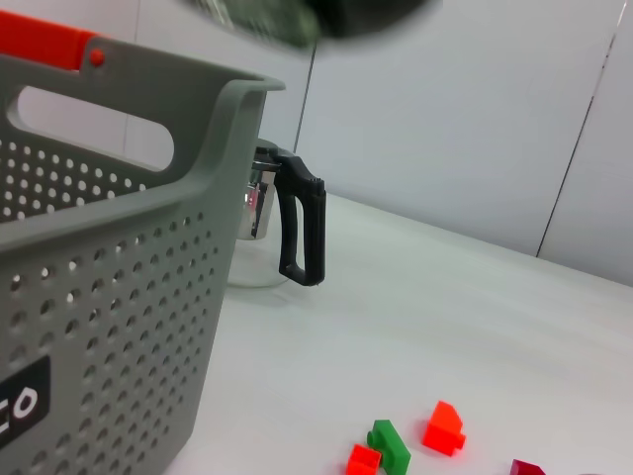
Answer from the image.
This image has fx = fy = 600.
- If the black handle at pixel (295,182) were shoved sideways into the red block at pixel (442,437), which side of the black handle would take the hit, right or left, as the camera sees it?
- right
- Suppose the black handle was accidentally set down in the red block at pixel (442,437)'s spot. To return it, should it go left or right in this view?
- left
- To drag a selection box from the center of the black handle to the center of the red block at pixel (442,437) in top-origin pixel coordinates, would the y displacement be positive or negative?
- positive
